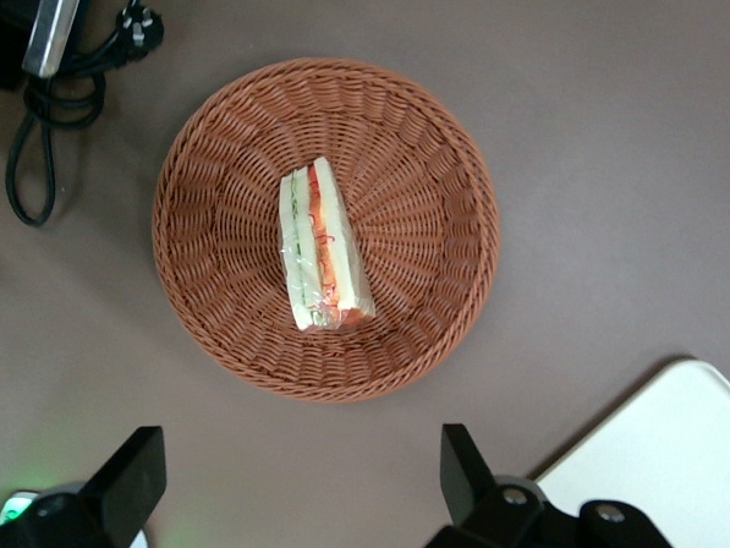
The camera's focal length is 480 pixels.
Of point (434,476) and point (40,56), the one in front from the camera's view is point (40,56).
Point (523,102) lies at roughly 42.3cm from the camera.
The depth of point (555,49) is 41.3cm.
